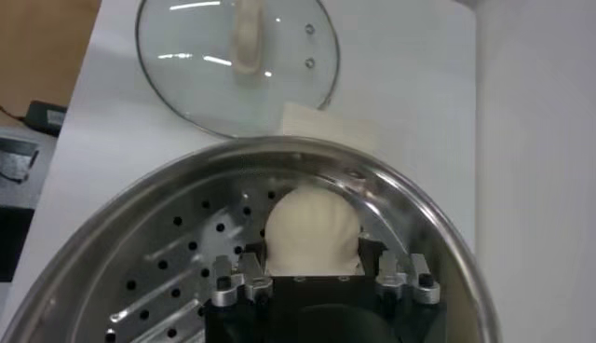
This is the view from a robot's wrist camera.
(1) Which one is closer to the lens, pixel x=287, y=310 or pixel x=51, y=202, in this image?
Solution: pixel x=287, y=310
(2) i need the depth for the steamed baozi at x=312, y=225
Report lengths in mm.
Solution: 235
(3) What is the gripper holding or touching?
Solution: A cream-white bun
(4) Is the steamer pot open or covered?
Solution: The steamer pot is open.
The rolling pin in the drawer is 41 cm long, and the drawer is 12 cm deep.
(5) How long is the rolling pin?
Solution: 41 cm
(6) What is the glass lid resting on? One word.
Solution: Table
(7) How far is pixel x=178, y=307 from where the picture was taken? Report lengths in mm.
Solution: 251
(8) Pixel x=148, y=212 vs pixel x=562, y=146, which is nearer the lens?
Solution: pixel x=148, y=212
